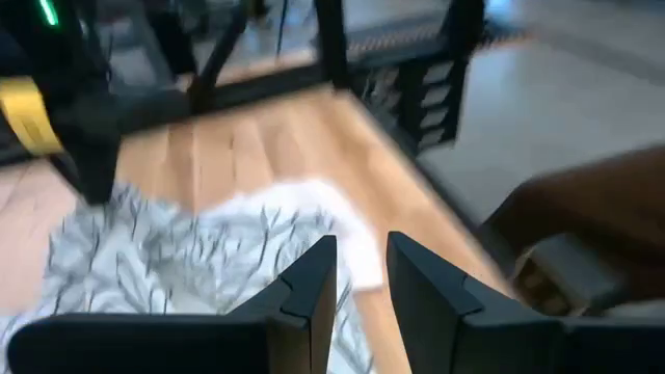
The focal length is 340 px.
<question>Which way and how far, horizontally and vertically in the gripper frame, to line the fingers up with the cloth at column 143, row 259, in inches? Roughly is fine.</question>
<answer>Left by 6 in, down by 3 in</answer>
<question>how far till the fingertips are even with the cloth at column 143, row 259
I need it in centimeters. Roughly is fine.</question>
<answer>~12 cm</answer>
